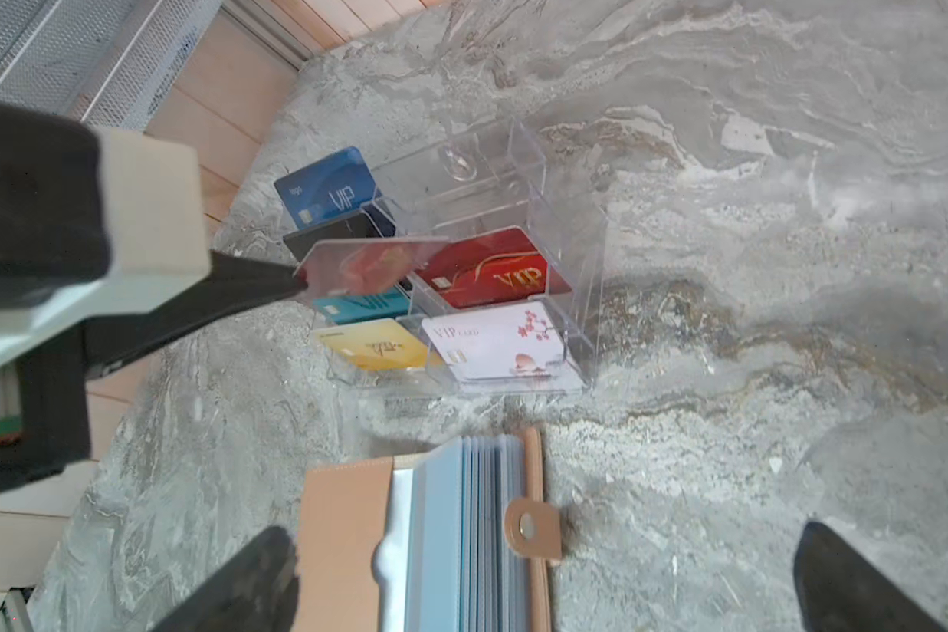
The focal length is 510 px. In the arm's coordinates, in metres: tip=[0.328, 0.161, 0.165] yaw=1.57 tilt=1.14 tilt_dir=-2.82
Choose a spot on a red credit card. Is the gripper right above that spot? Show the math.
Red credit card: pixel (487, 270)
Going straight down, the gripper lands at: (754, 583)
Offset right in the image: about -0.089 m
Offset up in the image: about 0.132 m
Image right, in the arm's axes = (cos(yaw), sin(yaw)) = (cos(1.57), sin(1.57)) = (0.001, 1.000)
Image up, in the arm's axes = (-sin(yaw), cos(yaw)) = (-1.000, 0.001)
Move = offset right * image right + offset up * image up = -0.089 * (0.001, 1.000) + 0.132 * (-1.000, 0.001) = (-0.132, -0.089) m
New position = tip + move = (0.328, 0.161) + (-0.132, -0.089) = (0.196, 0.072) m
Distance to move = sqrt((-0.132)^2 + (-0.089)^2) = 0.159 m
Lined up (within 0.02 m)? 0.159 >= 0.02, so no
